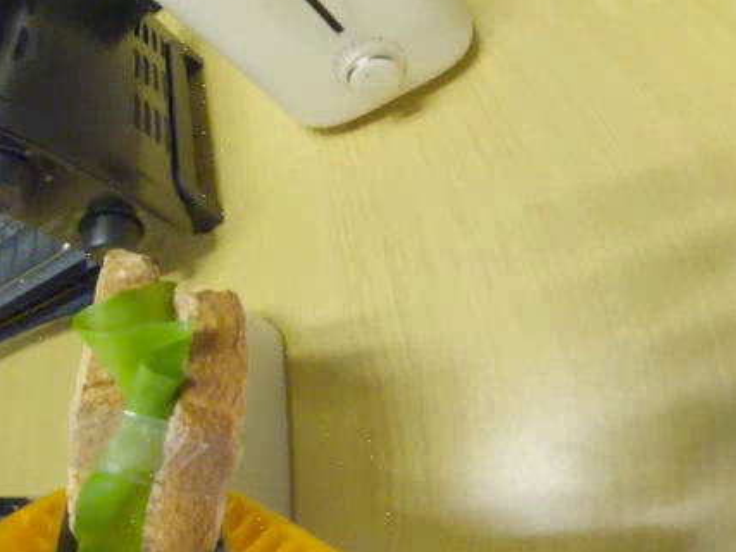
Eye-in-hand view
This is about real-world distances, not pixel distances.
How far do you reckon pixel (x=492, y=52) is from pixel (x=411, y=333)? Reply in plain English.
Close to 18.5 centimeters.
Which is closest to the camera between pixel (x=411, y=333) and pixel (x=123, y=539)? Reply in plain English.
Closer: pixel (x=123, y=539)
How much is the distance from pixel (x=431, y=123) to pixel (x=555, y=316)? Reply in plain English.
The distance is about 13.6 centimeters.
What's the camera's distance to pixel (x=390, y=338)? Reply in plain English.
24.6 centimeters from the camera.
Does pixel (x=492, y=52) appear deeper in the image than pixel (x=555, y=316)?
yes
